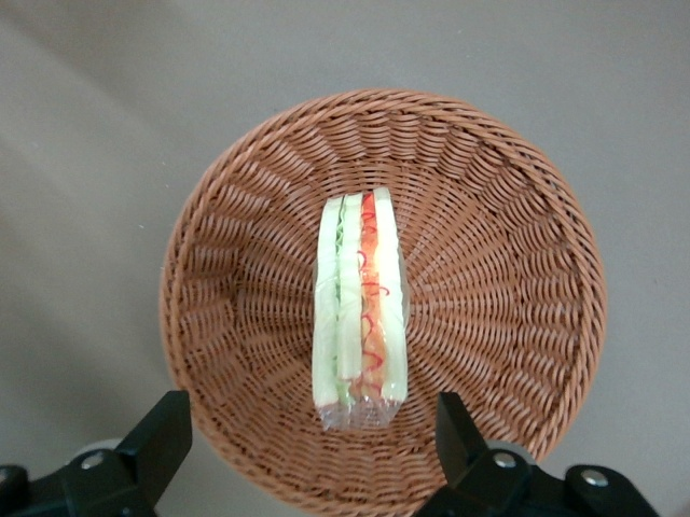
**Question:** depth of point [456, 70]
I need it in cm. Answer in JSON.
**Answer:** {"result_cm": 31.2}

**Question:** Point to the basket. Answer in JSON.
**Answer:** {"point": [491, 269]}

**Question:** Give a pixel on a sandwich, and its distance along the optical axis in cm. Answer in JSON.
**Answer:** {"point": [360, 310], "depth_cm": 22.8}

